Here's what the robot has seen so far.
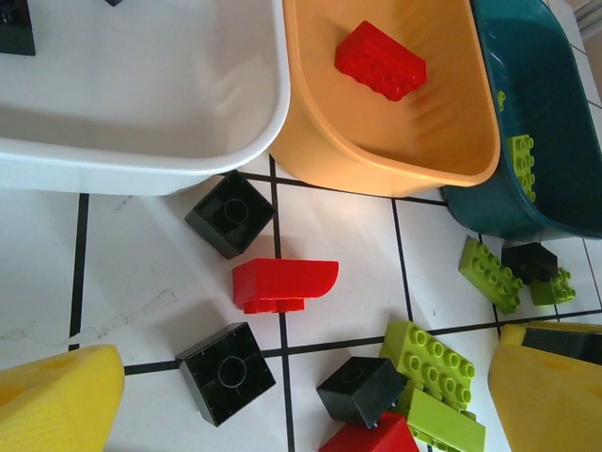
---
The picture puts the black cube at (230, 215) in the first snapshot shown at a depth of 18.3 cm.
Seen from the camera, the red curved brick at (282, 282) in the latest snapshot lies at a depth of 17.7 cm.
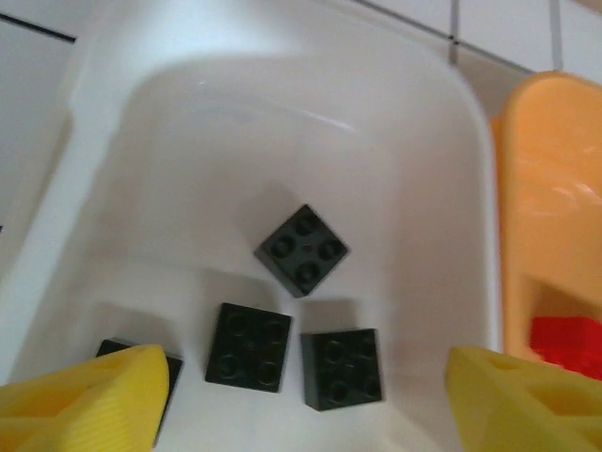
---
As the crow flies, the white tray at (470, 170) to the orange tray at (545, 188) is 12.8 cm.
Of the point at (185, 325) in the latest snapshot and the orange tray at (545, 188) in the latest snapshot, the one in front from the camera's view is the point at (185, 325) in the latest snapshot.
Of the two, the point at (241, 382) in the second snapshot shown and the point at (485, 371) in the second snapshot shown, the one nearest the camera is the point at (485, 371) in the second snapshot shown.
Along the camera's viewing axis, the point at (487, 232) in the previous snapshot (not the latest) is 30.7 cm out.
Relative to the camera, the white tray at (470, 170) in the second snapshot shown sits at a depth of 16.3 cm.
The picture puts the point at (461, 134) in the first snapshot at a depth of 26.8 cm.
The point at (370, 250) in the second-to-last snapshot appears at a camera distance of 25.3 cm.
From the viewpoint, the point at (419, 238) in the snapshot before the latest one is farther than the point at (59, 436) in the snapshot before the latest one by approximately 20.9 cm.
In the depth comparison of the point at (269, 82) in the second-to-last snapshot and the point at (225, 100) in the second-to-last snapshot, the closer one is the point at (269, 82) in the second-to-last snapshot.
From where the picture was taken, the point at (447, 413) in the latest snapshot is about 14.7 cm away.
